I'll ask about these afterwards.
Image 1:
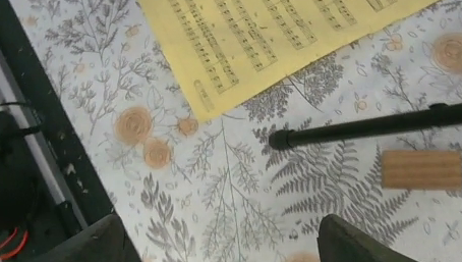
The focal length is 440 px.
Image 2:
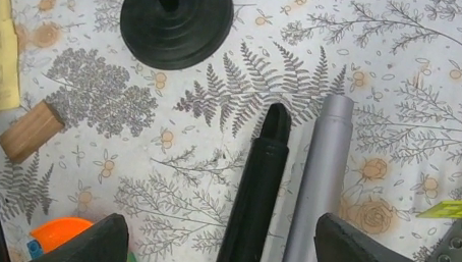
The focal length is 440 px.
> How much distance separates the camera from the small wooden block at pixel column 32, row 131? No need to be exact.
415 mm
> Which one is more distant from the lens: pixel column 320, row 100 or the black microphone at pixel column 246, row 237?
pixel column 320, row 100
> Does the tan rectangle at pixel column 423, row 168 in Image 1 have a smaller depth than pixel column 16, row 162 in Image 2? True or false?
true
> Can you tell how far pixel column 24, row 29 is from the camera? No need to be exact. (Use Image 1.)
508 mm
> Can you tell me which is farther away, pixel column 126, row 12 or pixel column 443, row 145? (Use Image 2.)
pixel column 126, row 12
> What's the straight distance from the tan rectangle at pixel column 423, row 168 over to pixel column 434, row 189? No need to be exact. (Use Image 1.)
20 mm
